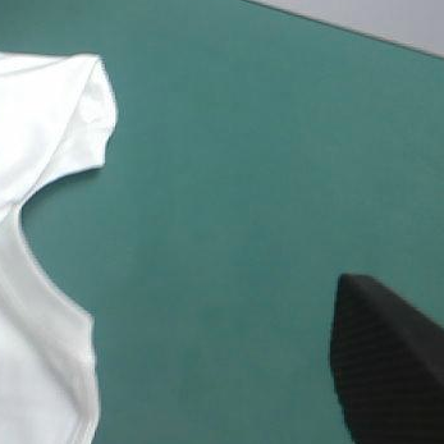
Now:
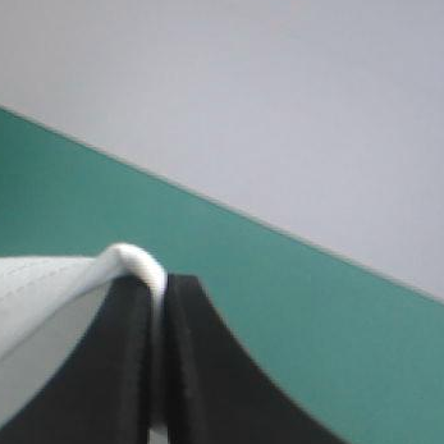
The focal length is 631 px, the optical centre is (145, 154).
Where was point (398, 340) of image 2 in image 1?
[430, 106]
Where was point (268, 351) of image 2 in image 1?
[259, 152]
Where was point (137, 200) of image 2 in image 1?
out of view
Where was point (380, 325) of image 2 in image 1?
[406, 90]
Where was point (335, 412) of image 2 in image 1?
[355, 216]
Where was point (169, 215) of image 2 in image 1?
out of view
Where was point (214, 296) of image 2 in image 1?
[179, 91]
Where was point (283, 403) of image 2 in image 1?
on the gripper
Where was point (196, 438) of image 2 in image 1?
on the gripper
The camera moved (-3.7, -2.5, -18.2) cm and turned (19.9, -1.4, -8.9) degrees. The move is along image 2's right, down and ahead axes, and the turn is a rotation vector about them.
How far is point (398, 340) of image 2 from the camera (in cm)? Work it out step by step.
In image 1: (430, 106)
Lens distortion: small
With the camera's turn undone = (430, 106) rotated by (-19.9, 1.4, 8.9) degrees = (450, 379)
Parallax in x = 450 - 398 = 52 px
Pixels from centre = 450 - 145 = 305 px
Depth = (focal length × move right - pixels from centre × move ahead) / parallax = (631 × (-3.7) - 305 × (-18.2)) / 52 = (-2334.7 - (-5551)) / 52 = 3216.3 / 52 = 61.9 cm
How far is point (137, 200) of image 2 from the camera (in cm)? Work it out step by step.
In image 1: out of view, so can't triangulate
Depth ≈ 63.9 cm
